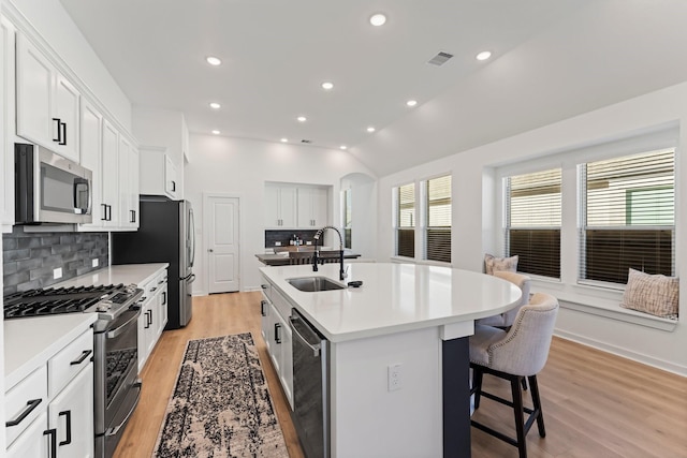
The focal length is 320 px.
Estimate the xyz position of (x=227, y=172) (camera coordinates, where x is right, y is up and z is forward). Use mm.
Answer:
(-2352, 1149, 6559)

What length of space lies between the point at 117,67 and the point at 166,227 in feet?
6.22

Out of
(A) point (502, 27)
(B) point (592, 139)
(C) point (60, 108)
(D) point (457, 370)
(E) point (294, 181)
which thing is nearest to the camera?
(D) point (457, 370)

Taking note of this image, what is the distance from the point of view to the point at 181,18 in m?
2.85

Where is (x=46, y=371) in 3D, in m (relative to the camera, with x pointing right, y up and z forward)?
(-1.21, -0.58, 1.32)

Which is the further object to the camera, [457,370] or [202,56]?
[202,56]

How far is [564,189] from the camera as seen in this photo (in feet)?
13.3

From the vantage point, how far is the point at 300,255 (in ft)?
14.6

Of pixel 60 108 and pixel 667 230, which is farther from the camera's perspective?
pixel 667 230

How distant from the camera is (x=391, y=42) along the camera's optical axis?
320 cm

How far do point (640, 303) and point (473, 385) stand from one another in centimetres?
224

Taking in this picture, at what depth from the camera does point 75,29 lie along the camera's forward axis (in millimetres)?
2926

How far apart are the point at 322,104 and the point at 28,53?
348 centimetres

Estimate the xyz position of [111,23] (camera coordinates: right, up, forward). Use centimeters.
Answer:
(-208, 184, 290)

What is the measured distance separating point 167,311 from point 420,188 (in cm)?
484

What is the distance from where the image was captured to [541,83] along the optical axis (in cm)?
357

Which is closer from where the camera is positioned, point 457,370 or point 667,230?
point 457,370

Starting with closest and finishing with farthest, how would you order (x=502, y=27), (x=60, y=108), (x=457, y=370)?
(x=457, y=370) → (x=60, y=108) → (x=502, y=27)

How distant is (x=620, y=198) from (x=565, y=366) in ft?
6.41

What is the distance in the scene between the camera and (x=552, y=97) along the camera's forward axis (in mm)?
3645

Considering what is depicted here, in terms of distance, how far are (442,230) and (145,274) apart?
15.9 ft

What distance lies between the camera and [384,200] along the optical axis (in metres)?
7.77

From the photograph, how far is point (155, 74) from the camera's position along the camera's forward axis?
12.6 feet
